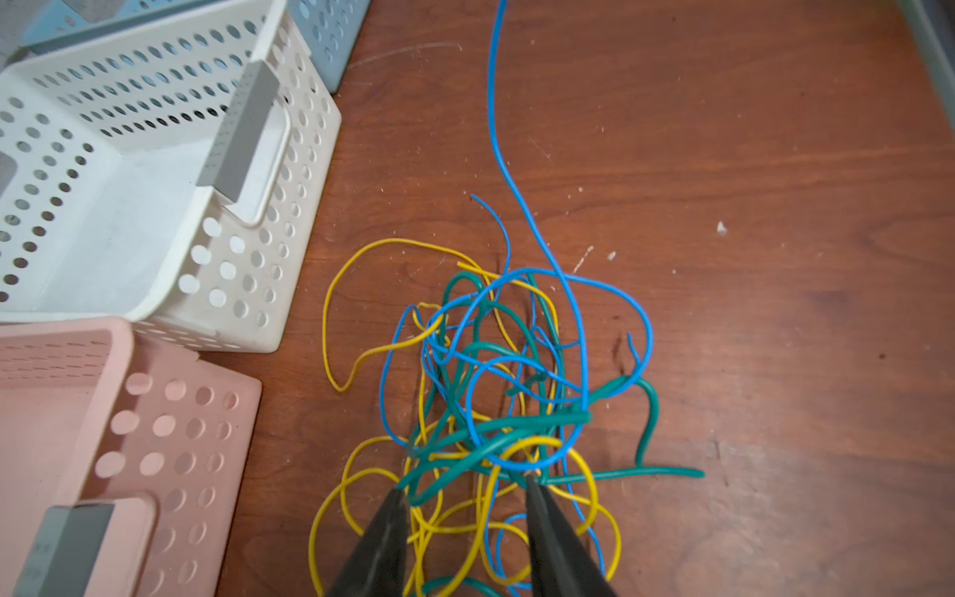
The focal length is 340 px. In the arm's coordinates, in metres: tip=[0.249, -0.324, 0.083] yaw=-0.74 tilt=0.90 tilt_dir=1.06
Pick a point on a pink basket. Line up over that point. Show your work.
Pink basket: pixel (127, 421)
Spot straight below the gripper: (498, 485)
Error right in the image ≈ -0.138 m
Error up in the image ≈ 0.022 m
Image right, in the arm's axes = (cos(yaw), sin(yaw)) = (cos(-0.74), sin(-0.74)) = (0.738, -0.674)
Image up, in the arm's axes = (-sin(yaw), cos(yaw)) = (0.674, 0.738)
Move = error right * image right + error up * image up = -0.138 * (0.738, -0.674) + 0.022 * (0.674, 0.738) = (-0.087, 0.109) m
New position = tip + move = (0.249, -0.324) + (-0.087, 0.109) = (0.162, -0.215) m
Distance to move = sqrt((-0.087)^2 + 0.109^2) = 0.139 m
Lined up before moving (within 0.02 m)? 0.139 >= 0.02, so no
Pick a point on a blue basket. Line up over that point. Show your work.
Blue basket: pixel (326, 19)
Spot straight below the gripper: (498, 485)
Error right in the image ≈ -0.121 m
Error up in the image ≈ 0.306 m
Image right, in the arm's axes = (cos(yaw), sin(yaw)) = (cos(-0.74), sin(-0.74)) = (0.738, -0.674)
Image up, in the arm's axes = (-sin(yaw), cos(yaw)) = (0.674, 0.738)
Move = error right * image right + error up * image up = -0.121 * (0.738, -0.674) + 0.306 * (0.674, 0.738) = (0.117, 0.307) m
New position = tip + move = (0.249, -0.324) + (0.117, 0.307) = (0.366, -0.017) m
Distance to move = sqrt(0.117^2 + 0.307^2) = 0.329 m
Lined up before moving (within 0.02 m)? 0.329 >= 0.02, so no
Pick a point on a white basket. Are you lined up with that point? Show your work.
White basket: pixel (134, 243)
Spot straight below the gripper: (498, 485)
Error right in the image ≈ -0.310 m
Error up in the image ≈ 0.168 m
Image right, in the arm's axes = (cos(yaw), sin(yaw)) = (cos(-0.74), sin(-0.74)) = (0.738, -0.674)
Image up, in the arm's axes = (-sin(yaw), cos(yaw)) = (0.674, 0.738)
Move = error right * image right + error up * image up = -0.310 * (0.738, -0.674) + 0.168 * (0.674, 0.738) = (-0.116, 0.333) m
New position = tip + move = (0.249, -0.324) + (-0.116, 0.333) = (0.133, 0.009) m
Distance to move = sqrt((-0.116)^2 + 0.333^2) = 0.353 m
Lined up (within 0.02 m)? 0.353 >= 0.02, so no
